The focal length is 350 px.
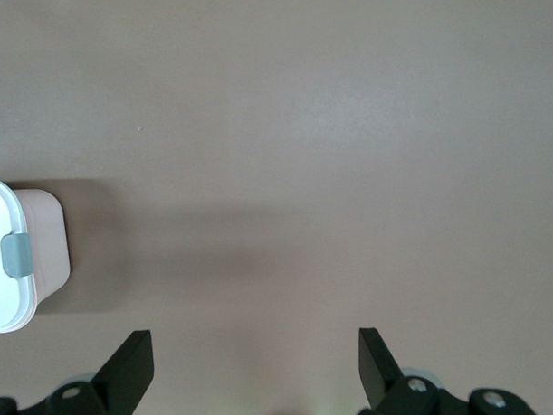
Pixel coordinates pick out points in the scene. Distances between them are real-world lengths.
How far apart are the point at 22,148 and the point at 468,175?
813mm

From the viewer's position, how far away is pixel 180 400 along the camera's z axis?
71.2cm

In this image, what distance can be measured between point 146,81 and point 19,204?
0.28 meters

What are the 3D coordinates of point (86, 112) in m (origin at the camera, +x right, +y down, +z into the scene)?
(-0.343, -0.172, 0.630)

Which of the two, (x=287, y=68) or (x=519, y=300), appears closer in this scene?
(x=287, y=68)

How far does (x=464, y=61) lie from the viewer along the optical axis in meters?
0.59

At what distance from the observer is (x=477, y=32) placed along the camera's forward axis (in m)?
0.58

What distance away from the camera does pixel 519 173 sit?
61.0 cm

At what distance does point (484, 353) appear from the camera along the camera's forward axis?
0.66 m

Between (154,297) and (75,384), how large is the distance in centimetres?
60.8

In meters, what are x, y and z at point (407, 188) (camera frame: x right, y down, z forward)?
(0.235, -0.034, 0.623)

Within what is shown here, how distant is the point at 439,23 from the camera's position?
1.898 ft

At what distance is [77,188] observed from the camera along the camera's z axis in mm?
653

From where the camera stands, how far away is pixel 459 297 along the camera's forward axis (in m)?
0.65

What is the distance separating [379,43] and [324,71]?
0.337 ft

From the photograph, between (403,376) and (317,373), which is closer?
(403,376)

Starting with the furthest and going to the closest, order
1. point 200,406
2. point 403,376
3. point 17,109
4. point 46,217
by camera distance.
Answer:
point 200,406 → point 17,109 → point 46,217 → point 403,376

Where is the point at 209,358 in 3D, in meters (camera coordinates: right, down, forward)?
(-0.133, 0.301, 0.694)

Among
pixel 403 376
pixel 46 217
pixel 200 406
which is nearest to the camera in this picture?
pixel 403 376

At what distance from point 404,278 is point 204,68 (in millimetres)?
525

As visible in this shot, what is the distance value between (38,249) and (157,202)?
19.9 cm

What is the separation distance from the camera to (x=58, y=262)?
24.55 inches

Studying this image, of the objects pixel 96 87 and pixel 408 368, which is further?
pixel 408 368
